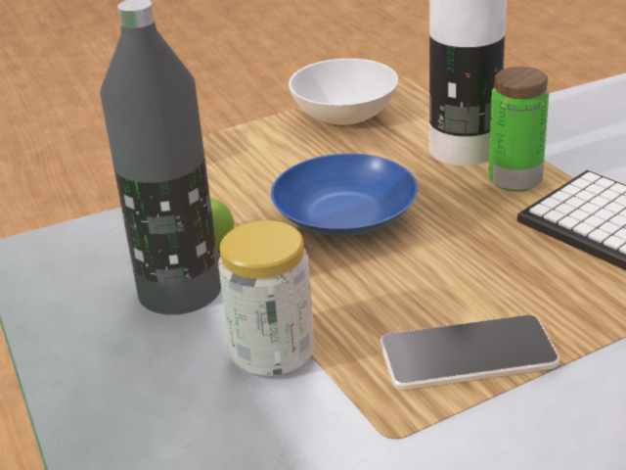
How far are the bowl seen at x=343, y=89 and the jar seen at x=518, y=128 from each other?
It comes to 1.1 ft.
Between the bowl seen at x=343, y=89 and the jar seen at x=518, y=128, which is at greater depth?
The bowl, it's more distant.
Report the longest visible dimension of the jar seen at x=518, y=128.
I'd say 0.5 ft.
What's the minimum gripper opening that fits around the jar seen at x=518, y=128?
Close to 0.2 ft.
